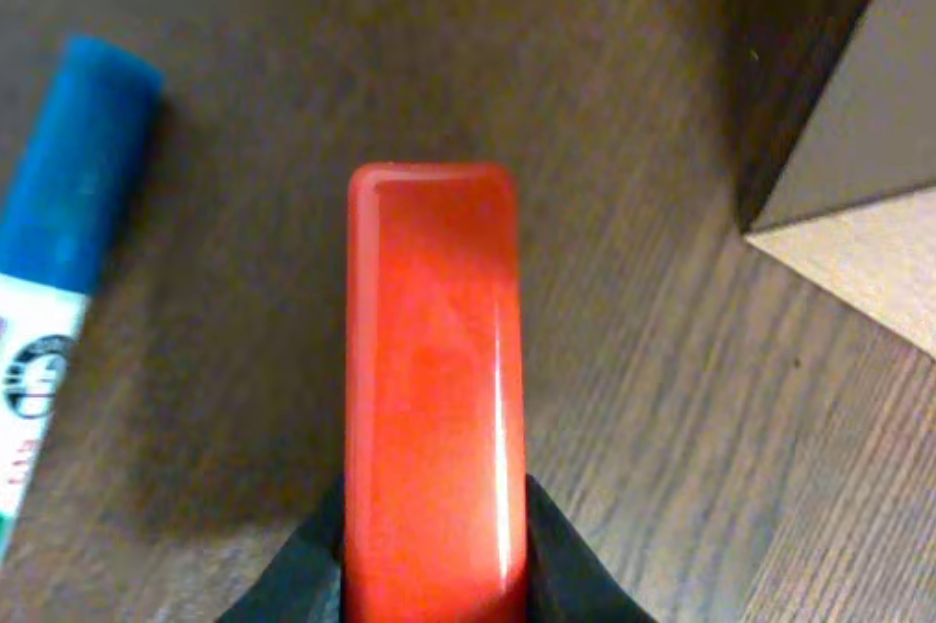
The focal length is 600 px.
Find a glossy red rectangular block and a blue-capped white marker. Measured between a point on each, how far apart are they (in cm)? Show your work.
Glossy red rectangular block: pixel (431, 383), depth ≈ 7.3 cm
Blue-capped white marker: pixel (8, 383), depth ≈ 8.8 cm
Gap across the image ≈ 6.3 cm
Depth gap = 8.8 − 7.3 = 1.5 cm
Total distance = √(gap across the image² + depth gap²) = √(6.3² + 1.5²) = 6.5 cm
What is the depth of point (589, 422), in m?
0.111
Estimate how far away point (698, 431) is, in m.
0.113
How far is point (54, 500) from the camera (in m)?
0.101
